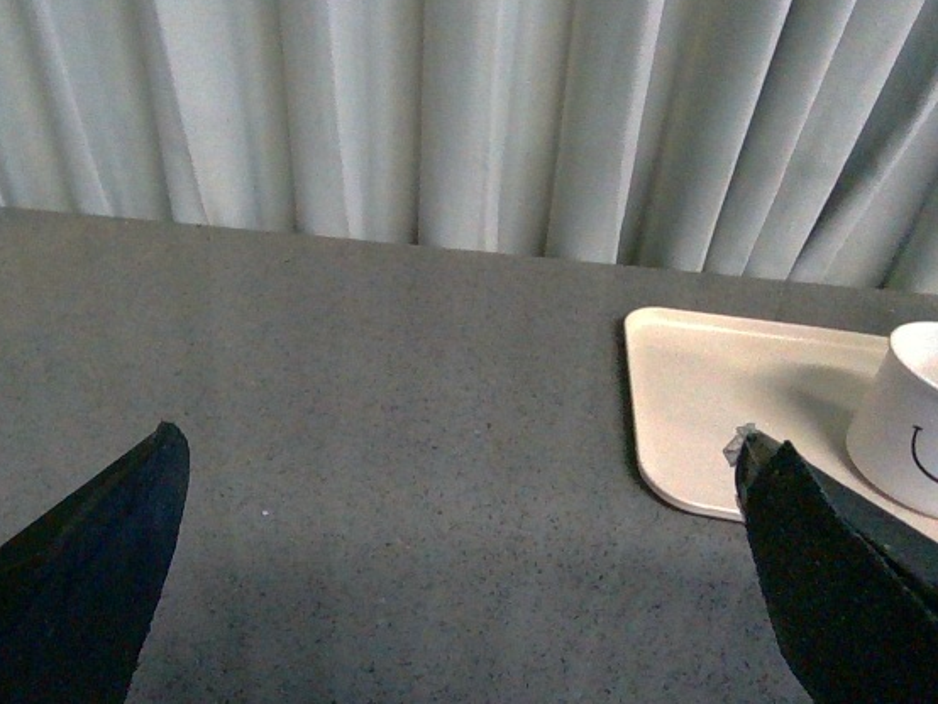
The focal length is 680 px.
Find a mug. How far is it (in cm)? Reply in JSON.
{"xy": [904, 418], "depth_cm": 38.0}
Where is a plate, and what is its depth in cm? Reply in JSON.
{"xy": [710, 401], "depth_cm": 49.4}
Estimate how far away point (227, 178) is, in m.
0.722
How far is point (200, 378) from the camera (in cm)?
50.5
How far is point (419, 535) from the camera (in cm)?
38.1
